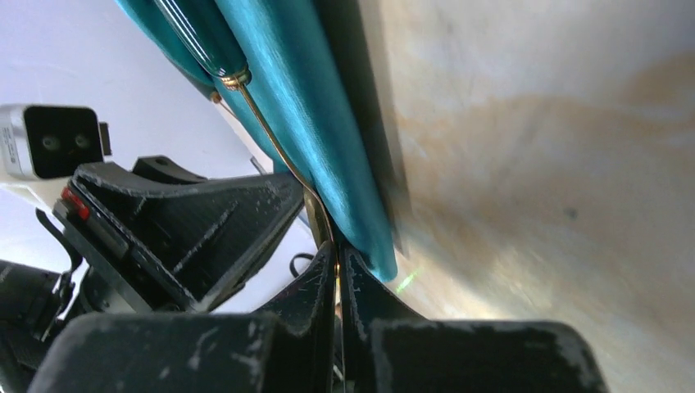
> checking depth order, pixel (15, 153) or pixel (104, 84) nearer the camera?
Pixel (15, 153)
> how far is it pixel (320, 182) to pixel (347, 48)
About 44 millimeters
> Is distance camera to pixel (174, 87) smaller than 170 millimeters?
No
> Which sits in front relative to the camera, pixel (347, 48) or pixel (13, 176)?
Pixel (347, 48)
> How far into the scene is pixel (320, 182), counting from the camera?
About 104 millimeters
